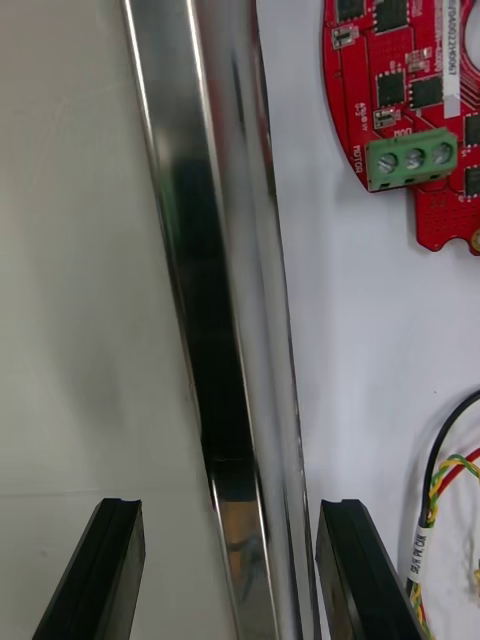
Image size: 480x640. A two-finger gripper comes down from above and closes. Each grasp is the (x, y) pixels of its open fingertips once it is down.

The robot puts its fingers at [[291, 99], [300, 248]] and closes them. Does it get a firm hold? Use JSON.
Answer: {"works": false, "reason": "misses"}

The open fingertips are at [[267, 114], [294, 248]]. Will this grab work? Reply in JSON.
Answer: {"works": false, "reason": "misses"}

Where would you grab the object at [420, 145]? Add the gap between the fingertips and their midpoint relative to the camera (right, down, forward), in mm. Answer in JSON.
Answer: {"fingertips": [[381, 83], [408, 232]], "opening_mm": 33, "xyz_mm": [37, -36, 89]}

